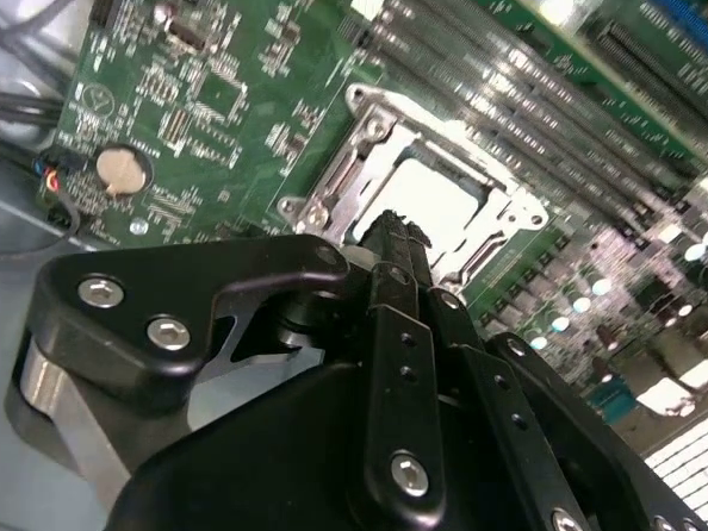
**Question:** between the spot at pixel column 228, row 354 and the spot at pixel column 432, row 101 which is further from camera
a. the spot at pixel column 432, row 101
b. the spot at pixel column 228, row 354
**Answer:** a. the spot at pixel column 432, row 101

**Question:** In the actual world, the spot at pixel column 339, row 314 is how far from the spot at pixel column 163, row 503?
a. 3 cm
b. 6 cm
**Answer:** b. 6 cm

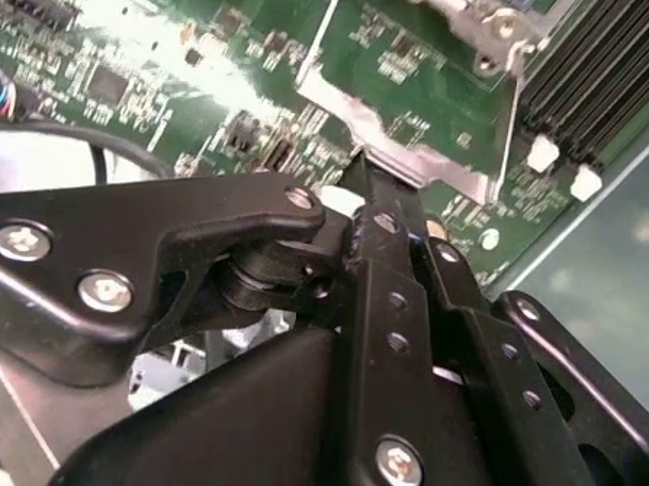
**Question:** between the spot at pixel column 233, row 385 and the spot at pixel column 89, row 158 which is further from camera
a. the spot at pixel column 233, row 385
b. the spot at pixel column 89, row 158
**Answer:** b. the spot at pixel column 89, row 158

**Question:** In the actual world, the spot at pixel column 224, row 113 is how far from the spot at pixel column 233, row 385?
a. 14 cm
b. 7 cm
**Answer:** a. 14 cm

